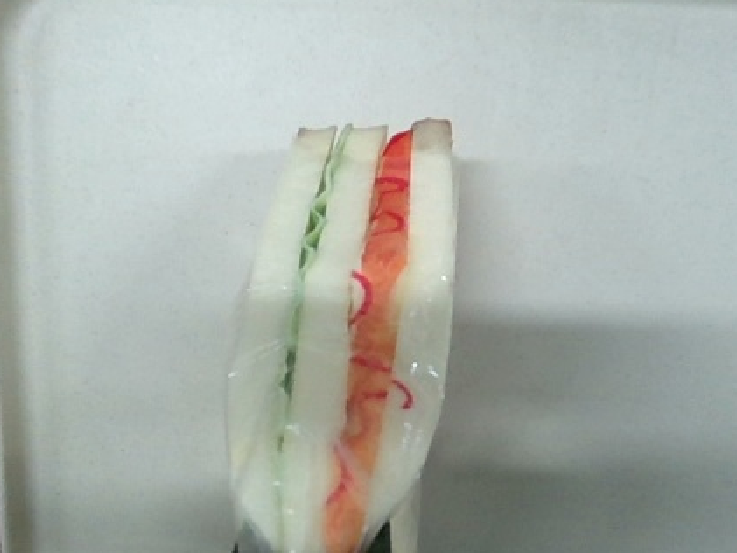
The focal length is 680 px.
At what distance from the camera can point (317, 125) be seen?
237mm

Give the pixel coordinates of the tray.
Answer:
(681, 242)

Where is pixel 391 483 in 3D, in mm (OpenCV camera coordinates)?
(4, 39, 125)

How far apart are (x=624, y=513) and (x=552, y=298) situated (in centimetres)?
8.8

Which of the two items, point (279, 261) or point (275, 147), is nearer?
point (279, 261)

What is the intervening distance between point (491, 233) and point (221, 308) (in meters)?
0.100

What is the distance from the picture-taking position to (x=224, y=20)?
0.768 feet

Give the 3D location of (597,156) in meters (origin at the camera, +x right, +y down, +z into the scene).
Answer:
(0.080, -0.041, 0.238)

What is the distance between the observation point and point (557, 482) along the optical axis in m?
0.250

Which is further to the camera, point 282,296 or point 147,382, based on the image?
point 147,382

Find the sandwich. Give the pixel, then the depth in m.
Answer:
(352, 364), 0.131 m

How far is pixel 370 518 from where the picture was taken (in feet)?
0.403

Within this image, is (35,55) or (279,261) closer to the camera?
(279,261)

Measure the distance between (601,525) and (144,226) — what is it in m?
0.202

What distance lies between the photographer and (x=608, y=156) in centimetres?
23.8

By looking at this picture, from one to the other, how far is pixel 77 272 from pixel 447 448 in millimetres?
148

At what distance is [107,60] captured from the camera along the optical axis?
0.773ft

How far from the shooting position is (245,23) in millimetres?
234

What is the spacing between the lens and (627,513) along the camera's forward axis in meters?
0.251
